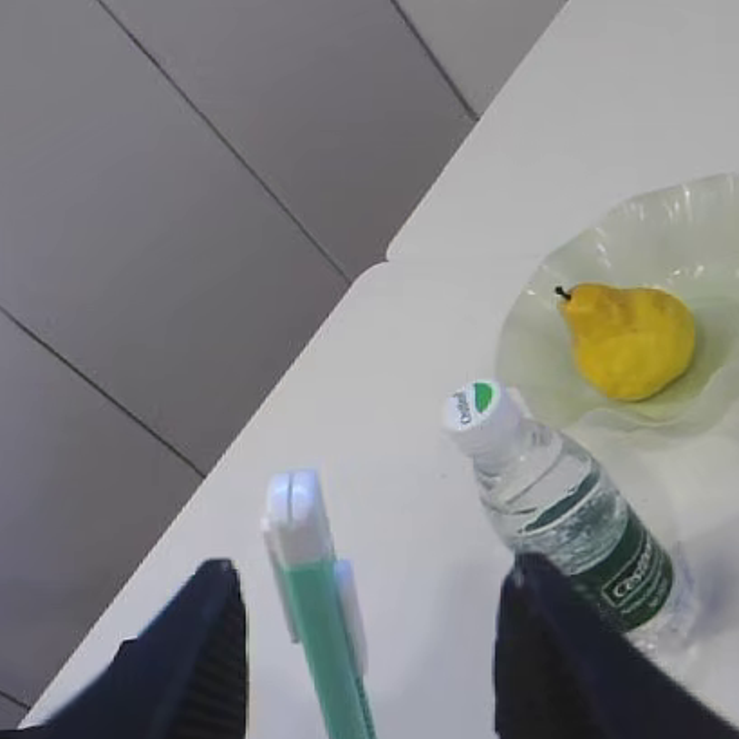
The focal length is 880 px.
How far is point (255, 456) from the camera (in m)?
0.871
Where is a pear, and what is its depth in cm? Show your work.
Position in the image: (627, 340)
Edges: (571, 342), (696, 342)
Size in the image = 696 - 571 = 125 px
Actual size: about 7.6 cm
Depth = focal length * actual size / size in the image = 880 * 7.6 / 125 = 53.5 cm
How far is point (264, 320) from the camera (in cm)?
143.2
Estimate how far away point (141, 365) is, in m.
1.306
